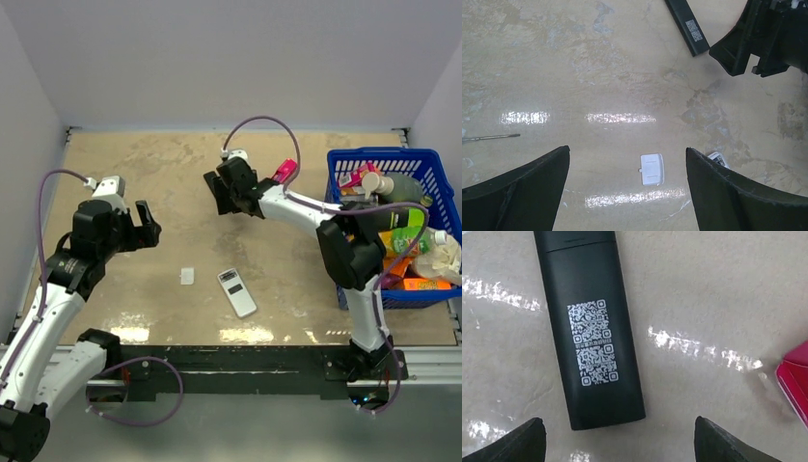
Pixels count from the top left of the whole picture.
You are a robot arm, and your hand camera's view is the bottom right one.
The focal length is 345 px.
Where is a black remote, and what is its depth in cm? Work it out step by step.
Pixel: (585, 300)
Endpoints: (547, 300), (624, 287)
Apparent size = √((624 - 547)² + (300 - 287)²) = 78 px
Actual size ≈ 3.9 cm
Depth = focal length · actual size / apparent size = 345 · 3.9 / 78 = 17.2 cm
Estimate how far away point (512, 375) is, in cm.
18.6
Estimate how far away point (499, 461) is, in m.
0.095
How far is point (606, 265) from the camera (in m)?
0.166
